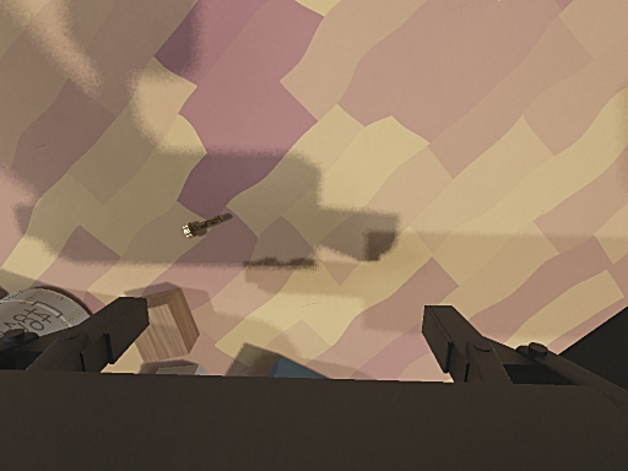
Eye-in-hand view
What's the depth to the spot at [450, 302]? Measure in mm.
The camera is 177 mm from the spot at [450, 302].
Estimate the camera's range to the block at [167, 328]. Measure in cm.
Looks like 16 cm.
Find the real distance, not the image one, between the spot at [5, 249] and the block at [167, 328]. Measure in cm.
roughly 9 cm
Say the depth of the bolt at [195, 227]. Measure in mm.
The bolt at [195, 227] sits about 160 mm away.
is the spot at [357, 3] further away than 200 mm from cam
no
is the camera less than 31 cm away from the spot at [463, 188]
yes
